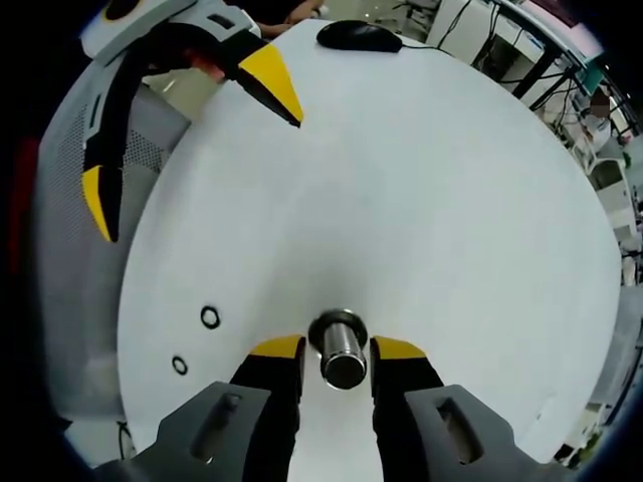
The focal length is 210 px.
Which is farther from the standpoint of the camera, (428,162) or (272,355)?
(428,162)

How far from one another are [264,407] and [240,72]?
13.9 cm

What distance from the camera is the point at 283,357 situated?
0.081 meters

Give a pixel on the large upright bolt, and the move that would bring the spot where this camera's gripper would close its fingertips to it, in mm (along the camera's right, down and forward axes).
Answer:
(343, 357), offset (2, -19, -52)

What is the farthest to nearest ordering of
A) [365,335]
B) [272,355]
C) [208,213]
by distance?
[208,213]
[365,335]
[272,355]

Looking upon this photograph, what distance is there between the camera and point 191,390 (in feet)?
0.419

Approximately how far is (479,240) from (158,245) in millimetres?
277

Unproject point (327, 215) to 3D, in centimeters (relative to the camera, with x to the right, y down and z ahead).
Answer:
(-0.1, -2.1, 14.8)

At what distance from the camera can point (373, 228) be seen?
146 millimetres

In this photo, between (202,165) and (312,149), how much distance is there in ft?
0.326

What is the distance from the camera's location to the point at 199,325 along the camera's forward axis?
137mm

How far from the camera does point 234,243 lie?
0.145 meters

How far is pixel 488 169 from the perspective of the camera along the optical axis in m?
0.154

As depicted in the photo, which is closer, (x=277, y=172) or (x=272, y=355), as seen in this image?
(x=272, y=355)

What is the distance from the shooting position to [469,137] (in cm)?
15.9

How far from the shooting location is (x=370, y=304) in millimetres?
139

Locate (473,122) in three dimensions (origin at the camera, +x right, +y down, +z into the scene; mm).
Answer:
(158, -135, 163)

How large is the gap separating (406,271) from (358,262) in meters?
0.035
